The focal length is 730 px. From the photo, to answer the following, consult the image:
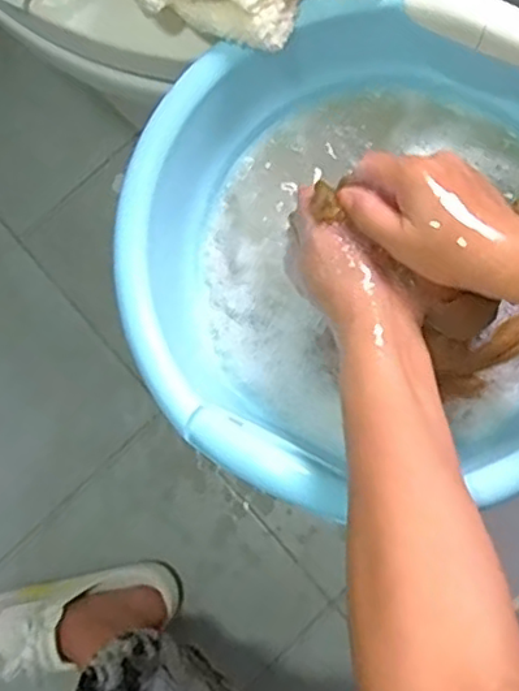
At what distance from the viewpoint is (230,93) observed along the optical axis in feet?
1.77

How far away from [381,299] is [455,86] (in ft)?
0.70

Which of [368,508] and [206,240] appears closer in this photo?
[368,508]

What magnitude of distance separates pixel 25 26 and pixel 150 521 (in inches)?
23.46

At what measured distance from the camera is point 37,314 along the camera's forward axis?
1025 mm

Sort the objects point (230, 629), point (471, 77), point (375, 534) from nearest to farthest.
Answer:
point (375, 534)
point (471, 77)
point (230, 629)

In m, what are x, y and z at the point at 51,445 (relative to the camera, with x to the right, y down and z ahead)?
(-0.260, 0.122, 0.996)

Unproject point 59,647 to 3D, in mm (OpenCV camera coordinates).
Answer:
(-198, 302, 819)

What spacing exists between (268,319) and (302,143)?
14.3 centimetres

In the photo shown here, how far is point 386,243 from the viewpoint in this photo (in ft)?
1.36

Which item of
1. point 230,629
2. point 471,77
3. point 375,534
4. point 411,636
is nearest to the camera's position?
point 411,636

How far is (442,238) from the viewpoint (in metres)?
0.40

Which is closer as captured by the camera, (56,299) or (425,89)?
(425,89)

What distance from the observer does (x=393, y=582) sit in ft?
1.11

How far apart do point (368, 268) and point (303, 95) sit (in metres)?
0.19

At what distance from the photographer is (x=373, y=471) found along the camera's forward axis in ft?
1.22

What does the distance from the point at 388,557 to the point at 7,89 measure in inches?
37.87

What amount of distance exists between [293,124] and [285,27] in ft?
0.30

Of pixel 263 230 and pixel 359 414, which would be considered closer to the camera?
pixel 359 414

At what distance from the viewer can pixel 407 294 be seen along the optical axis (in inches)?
17.05

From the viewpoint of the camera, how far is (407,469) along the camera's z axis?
36.8cm

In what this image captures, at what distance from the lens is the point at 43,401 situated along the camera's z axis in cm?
100.8

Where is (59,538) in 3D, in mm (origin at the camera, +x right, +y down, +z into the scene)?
(-234, 225, 948)
